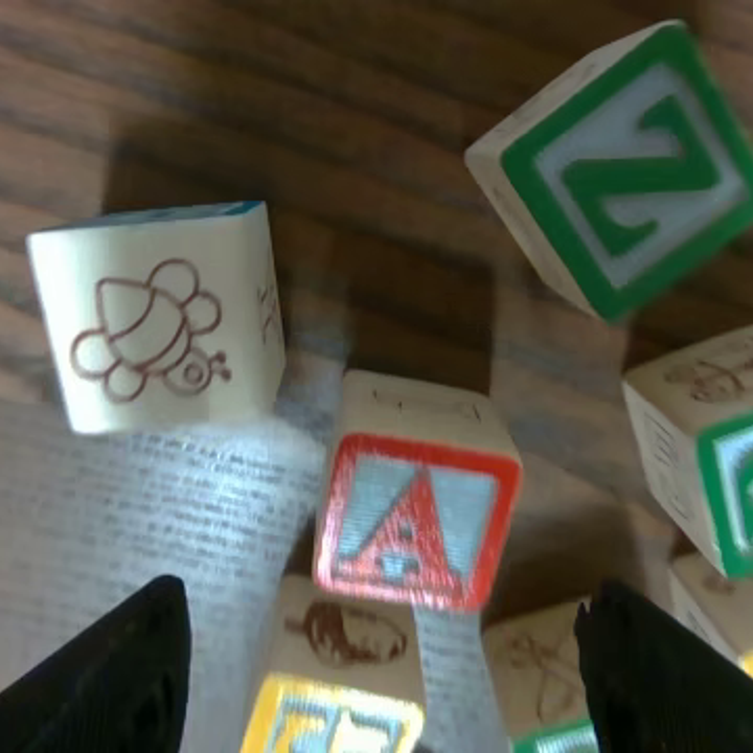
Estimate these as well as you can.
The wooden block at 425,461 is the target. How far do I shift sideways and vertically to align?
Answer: right 0.8 cm; up 1.5 cm
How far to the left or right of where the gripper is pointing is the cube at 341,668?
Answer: left 0.6 cm
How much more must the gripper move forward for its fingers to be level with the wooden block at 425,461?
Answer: 1.7 cm
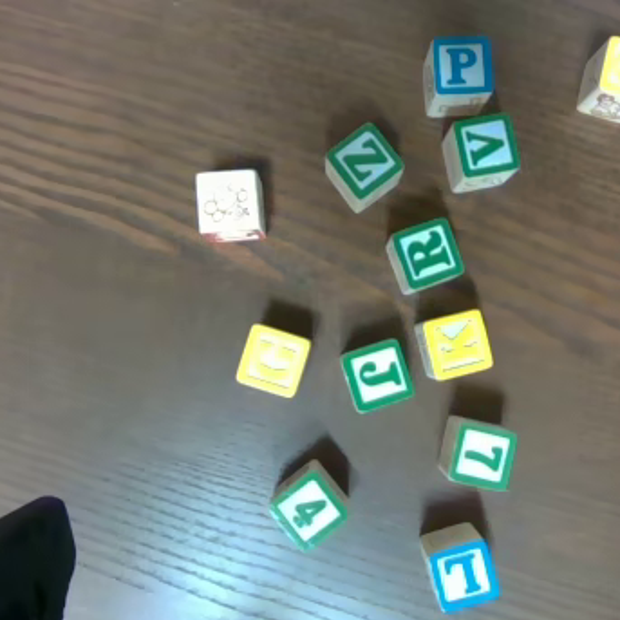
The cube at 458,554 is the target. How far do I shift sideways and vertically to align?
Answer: right 5.3 cm; down 15.6 cm
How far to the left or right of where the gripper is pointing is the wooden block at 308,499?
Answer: left 2.0 cm
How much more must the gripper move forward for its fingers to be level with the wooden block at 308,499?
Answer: 15.0 cm
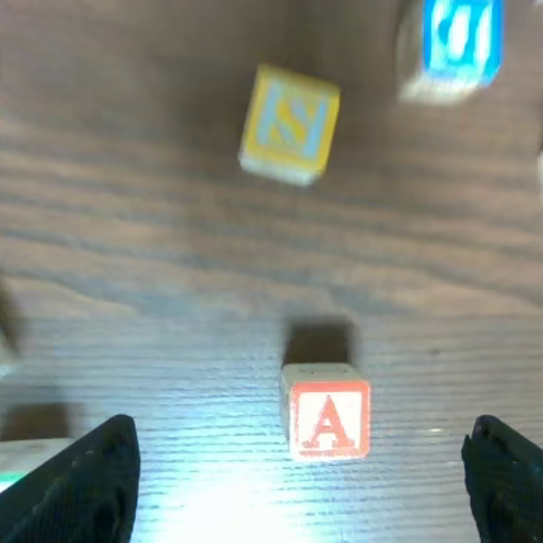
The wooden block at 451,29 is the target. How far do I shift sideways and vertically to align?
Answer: right 5.7 cm; up 7.3 cm
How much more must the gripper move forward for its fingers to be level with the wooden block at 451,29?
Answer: 13.0 cm
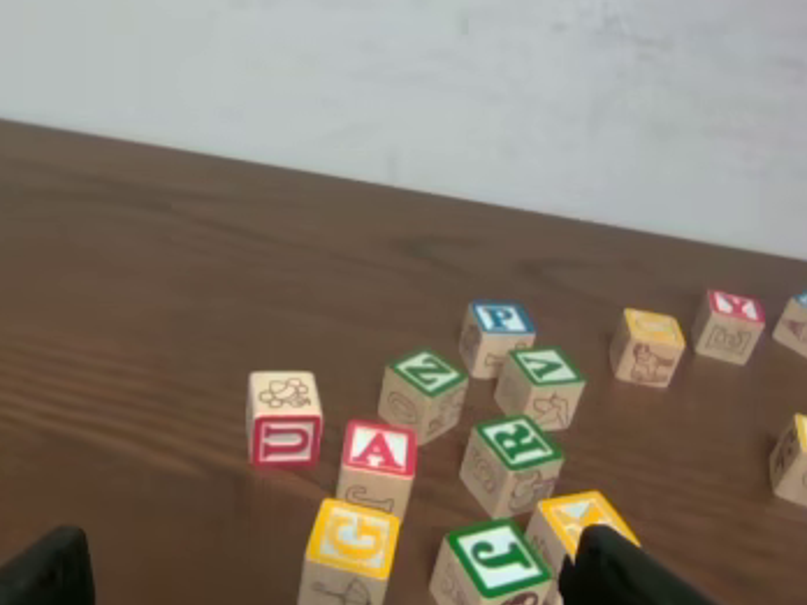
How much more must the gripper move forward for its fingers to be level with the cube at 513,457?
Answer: 18.3 cm
